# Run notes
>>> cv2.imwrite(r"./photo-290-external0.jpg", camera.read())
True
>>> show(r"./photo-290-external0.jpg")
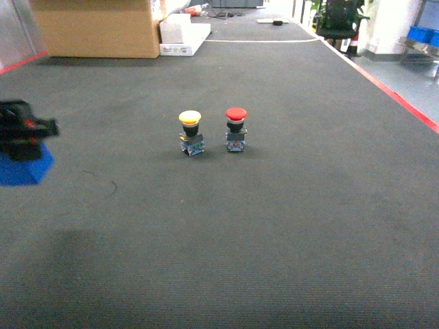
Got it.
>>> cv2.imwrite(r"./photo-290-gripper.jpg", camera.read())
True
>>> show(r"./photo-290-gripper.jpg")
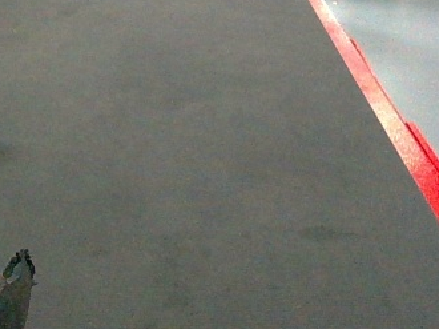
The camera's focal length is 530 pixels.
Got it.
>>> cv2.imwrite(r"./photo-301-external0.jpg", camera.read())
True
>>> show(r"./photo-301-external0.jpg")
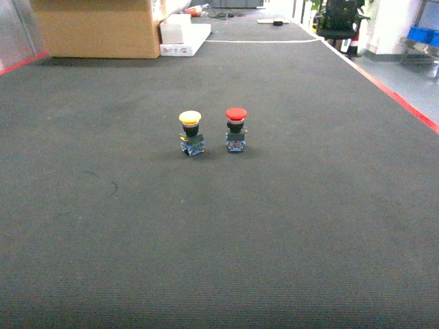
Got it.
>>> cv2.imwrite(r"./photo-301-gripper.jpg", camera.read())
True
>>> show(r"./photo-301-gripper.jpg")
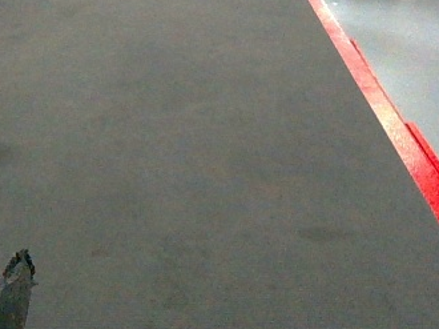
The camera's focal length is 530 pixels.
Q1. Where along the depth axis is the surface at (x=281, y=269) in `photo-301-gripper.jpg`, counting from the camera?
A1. approx. 0.40 metres

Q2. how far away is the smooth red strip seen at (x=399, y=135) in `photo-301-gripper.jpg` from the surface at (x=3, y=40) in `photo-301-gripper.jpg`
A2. approx. 0.59 metres

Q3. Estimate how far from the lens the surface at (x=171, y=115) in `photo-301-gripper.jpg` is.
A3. approx. 0.61 metres

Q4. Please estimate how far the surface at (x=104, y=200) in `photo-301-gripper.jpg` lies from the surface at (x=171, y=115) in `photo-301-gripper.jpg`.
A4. approx. 0.17 metres

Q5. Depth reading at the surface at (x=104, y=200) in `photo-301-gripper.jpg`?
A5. approx. 0.47 metres

